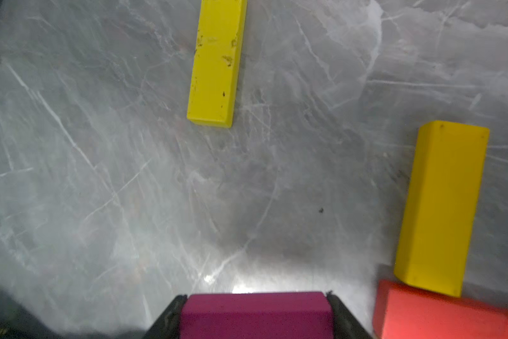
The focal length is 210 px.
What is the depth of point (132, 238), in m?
0.163
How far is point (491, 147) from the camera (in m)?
0.131
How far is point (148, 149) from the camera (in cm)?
16.3
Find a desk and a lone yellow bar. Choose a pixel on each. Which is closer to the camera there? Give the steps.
Desk: at (84, 171), depth ~ 17.0 cm
Lone yellow bar: at (216, 62), depth ~ 14.3 cm
Comparison: 14.3 < 17.0
Closer: lone yellow bar
